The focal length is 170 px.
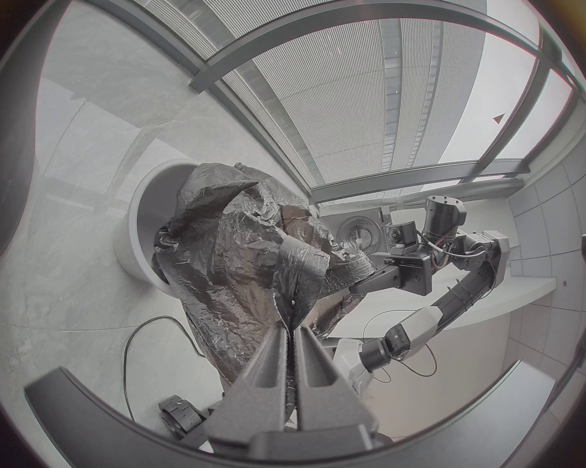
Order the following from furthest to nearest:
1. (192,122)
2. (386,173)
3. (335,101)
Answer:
(386,173) → (335,101) → (192,122)

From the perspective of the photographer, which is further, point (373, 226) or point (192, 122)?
point (373, 226)

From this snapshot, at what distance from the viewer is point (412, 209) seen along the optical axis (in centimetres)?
158.8

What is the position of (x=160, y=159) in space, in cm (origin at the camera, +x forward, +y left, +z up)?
(37.0, 37.9, 21.6)

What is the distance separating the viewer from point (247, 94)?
0.672m

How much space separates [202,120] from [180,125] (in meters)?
0.124

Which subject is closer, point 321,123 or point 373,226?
point 321,123

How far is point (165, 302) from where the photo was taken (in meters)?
0.342

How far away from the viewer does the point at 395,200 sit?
5.340 ft

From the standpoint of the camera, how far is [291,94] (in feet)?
2.290

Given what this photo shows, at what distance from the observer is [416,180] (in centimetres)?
132.9

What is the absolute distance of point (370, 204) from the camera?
1728 millimetres

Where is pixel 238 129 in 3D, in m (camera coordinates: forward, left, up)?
(0.745, 0.279, 0.540)

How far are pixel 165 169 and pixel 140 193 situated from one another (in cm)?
6.0

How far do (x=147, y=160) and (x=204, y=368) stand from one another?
24.67 inches

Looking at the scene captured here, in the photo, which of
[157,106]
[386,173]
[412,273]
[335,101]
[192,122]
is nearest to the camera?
[412,273]

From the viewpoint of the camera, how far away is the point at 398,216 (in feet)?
5.345

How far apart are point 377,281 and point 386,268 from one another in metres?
0.028

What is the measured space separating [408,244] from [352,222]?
1500mm

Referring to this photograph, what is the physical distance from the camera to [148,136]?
327 mm

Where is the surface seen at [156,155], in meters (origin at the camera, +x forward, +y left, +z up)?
(0.357, 0.386, 0.225)

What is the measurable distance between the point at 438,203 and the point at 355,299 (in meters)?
0.184

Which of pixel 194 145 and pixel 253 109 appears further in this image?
pixel 253 109
